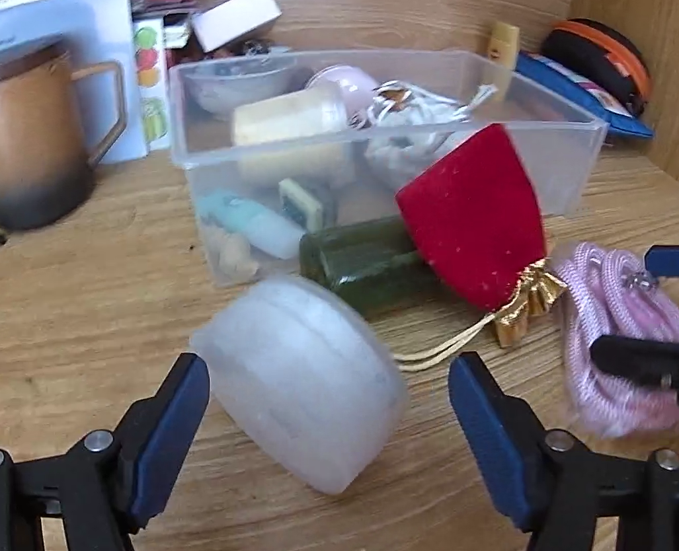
Is point column 391, row 60 or point column 180, row 8 the nearer one? Answer in JSON.
Answer: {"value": "point column 180, row 8"}
Point column 348, row 190 — depth? (in millimetres) Answer in JSON.
Answer: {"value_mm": 179}
Tell me the distance between the camera and point column 573, row 165. (in millimetres) Answer in JSON.
Answer: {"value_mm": 228}
Is the camera more than 60 mm away from point column 405, row 534? Answer in JSON.
Answer: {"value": true}
What's the z-distance of point column 496, row 487 from the camera? (in millimetres) Answer in JSON.
Answer: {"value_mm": 76}
How far is point column 405, row 534 from point column 391, row 60? (in millimetres) Answer in JSON.
Answer: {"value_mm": 318}
what depth is point column 57, row 42 at
(in millimetres) Answer in JSON.
Answer: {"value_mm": 168}
